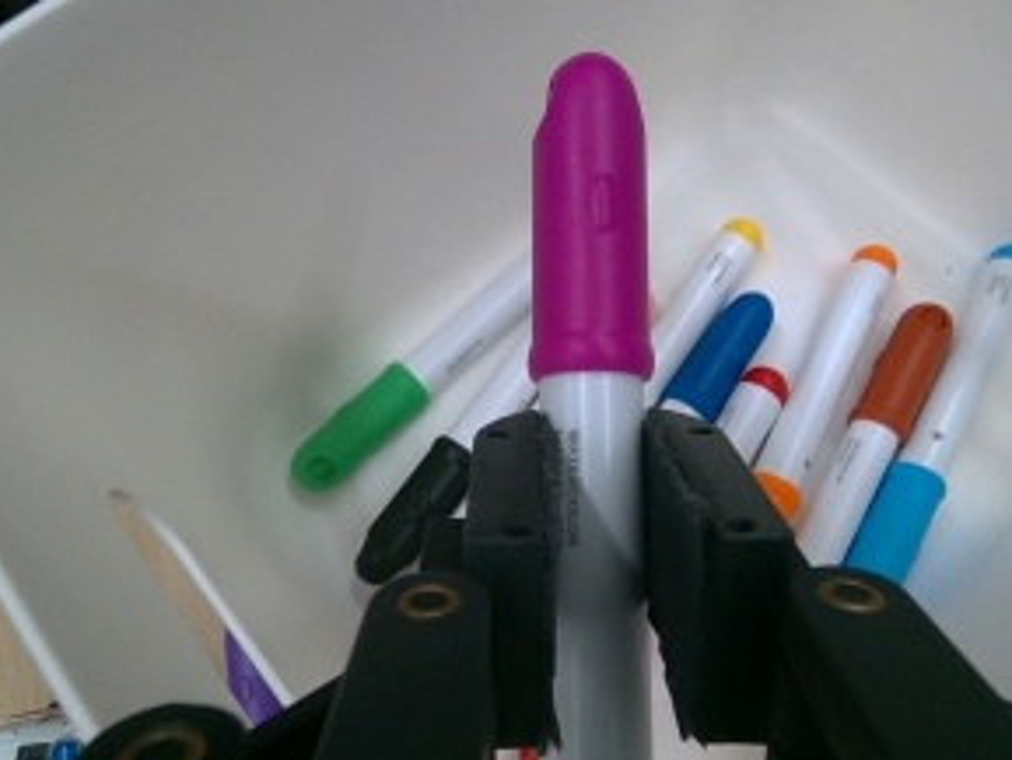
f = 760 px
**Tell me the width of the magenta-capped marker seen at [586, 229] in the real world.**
16 millimeters.

